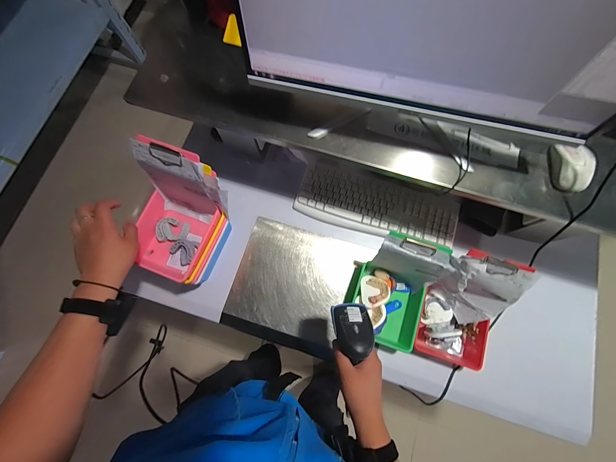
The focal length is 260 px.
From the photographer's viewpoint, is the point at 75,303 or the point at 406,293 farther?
the point at 406,293

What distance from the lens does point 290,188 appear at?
2.422 feet

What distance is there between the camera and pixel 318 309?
659mm

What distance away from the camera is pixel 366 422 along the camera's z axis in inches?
15.47

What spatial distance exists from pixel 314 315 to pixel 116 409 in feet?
2.88

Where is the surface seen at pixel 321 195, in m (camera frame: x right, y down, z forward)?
(0.035, -0.097, 0.714)

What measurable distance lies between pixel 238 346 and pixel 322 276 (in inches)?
41.08

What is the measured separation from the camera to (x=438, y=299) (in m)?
0.64

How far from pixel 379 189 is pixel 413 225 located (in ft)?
0.43

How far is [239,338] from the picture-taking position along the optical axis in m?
1.48

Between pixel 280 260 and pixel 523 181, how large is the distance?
1.778 ft

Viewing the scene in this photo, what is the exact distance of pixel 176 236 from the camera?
0.59 metres

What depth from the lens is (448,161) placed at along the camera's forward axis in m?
0.51

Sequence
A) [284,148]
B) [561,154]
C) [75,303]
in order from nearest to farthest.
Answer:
[75,303]
[561,154]
[284,148]

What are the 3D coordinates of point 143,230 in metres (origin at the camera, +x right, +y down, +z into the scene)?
(-0.363, -0.001, 0.579)

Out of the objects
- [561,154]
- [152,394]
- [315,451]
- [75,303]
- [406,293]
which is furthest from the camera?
[152,394]

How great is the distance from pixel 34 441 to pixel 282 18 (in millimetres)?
605

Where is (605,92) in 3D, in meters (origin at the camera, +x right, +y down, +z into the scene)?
(0.388, -0.180, 0.344)

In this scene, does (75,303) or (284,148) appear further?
(284,148)

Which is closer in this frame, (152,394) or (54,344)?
(54,344)

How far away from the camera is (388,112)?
0.54 metres

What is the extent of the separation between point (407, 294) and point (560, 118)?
0.44 m

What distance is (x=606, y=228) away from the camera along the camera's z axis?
1.573ft
